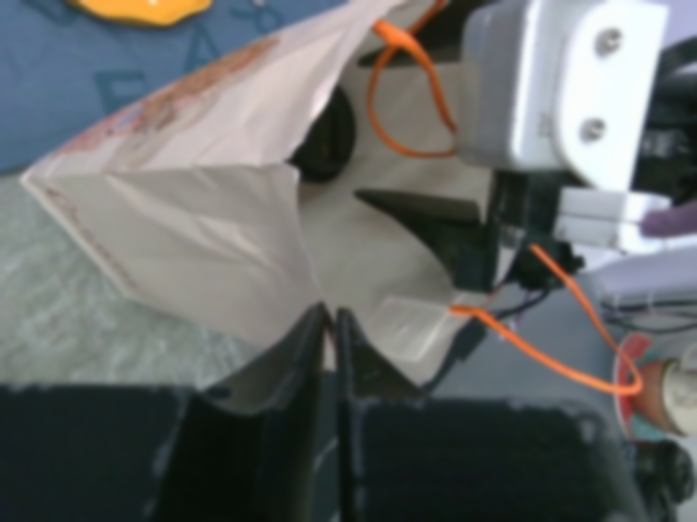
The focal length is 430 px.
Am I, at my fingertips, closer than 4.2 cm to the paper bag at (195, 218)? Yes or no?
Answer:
no
